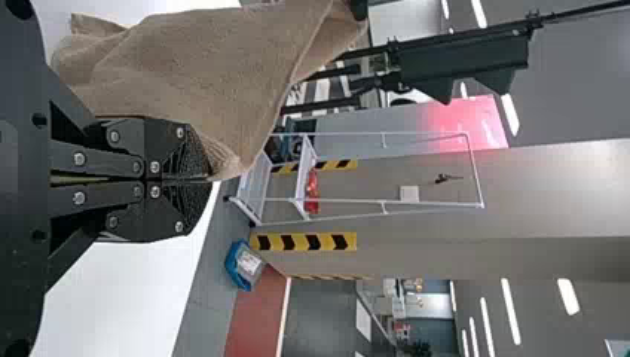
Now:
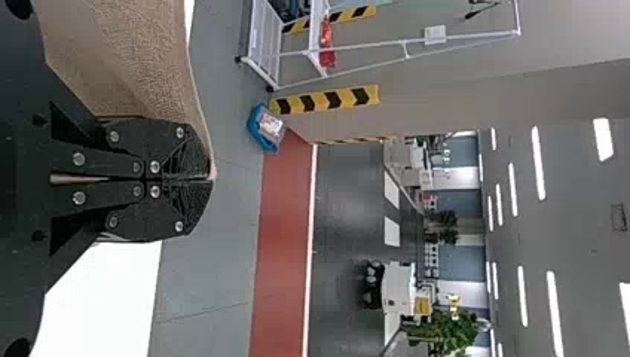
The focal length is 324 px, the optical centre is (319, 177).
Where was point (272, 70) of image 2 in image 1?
[257, 209]
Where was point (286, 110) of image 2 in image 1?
[265, 247]
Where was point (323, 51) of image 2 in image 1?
[307, 201]
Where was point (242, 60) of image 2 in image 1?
[230, 199]
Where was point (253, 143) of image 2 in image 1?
[228, 281]
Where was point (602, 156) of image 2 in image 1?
[570, 311]
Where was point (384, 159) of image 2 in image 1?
[356, 288]
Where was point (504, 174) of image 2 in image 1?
[477, 309]
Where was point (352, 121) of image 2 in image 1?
[330, 262]
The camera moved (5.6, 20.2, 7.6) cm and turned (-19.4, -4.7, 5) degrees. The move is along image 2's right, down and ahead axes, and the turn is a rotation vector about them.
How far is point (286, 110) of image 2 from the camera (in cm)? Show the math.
Same point in image 1: (265, 247)
Lens distortion: small
Corrected for the turn = (265, 247) rotated by (19.4, 4.7, -5) degrees = (294, 139)
Disparity in y = 139 - 110 = 29 px
Pixels from centre = 139 - 177 = -38 px
Depth = (focal length · move down - pixels from centre · move ahead) / disparity = (324 · 20.2 - (-38) · 7.6) / 29 = (6544.8 - (-288.8)) / 29 = 6833.6 / 29 = 235.6 cm
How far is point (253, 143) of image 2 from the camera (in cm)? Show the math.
Same point in image 1: (228, 281)
Lens distortion: small
Corrected for the turn = (228, 281) rotated by (19.4, 4.7, -5) degrees = (264, 173)
Disparity in y = 173 - 143 = 30 px
Pixels from centre = 173 - 177 = -4 px
Depth = (focal length · move down - pixels from centre · move ahead) / disparity = (324 · 20.2 - (-4) · 7.6) / 30 = (6544.8 - (-30.4)) / 30 = 6575.2 / 30 = 219.2 cm
